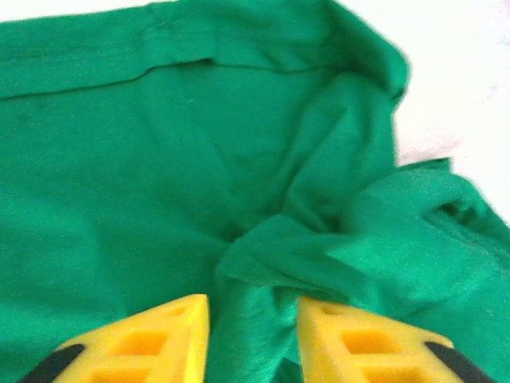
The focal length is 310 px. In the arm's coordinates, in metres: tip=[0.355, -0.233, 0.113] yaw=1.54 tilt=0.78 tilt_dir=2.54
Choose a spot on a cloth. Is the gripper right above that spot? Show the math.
Cloth: pixel (197, 145)
Spot straight below the gripper: (243, 307)
Gap right in the picture ≈ 0.006 m (measured in the arm's xy plane; from this camera angle, the point appears left of the landing spot)
Gap up in the picture ≈ 0.074 m
Picture right, in the arm's axes = (cos(yaw), sin(yaw)) = (cos(1.54), sin(1.54)) = (0.031, 1.000)
Picture up, in the arm's axes = (-sin(yaw), cos(yaw)) = (-1.000, 0.031)
Move = gap right × picture right + gap up × picture up = 0.006 × (0.031, 1.000) + 0.074 × (-1.000, 0.031) = (-0.074, 0.008) m
Target = tip + move = (0.355, -0.233) + (-0.074, 0.008) = (0.281, -0.225) m
Distance to move = √((-0.074)² + 0.008²) = 0.074 m
Lined up (within 0.02 m)? 0.074 ≥ 0.02, so no
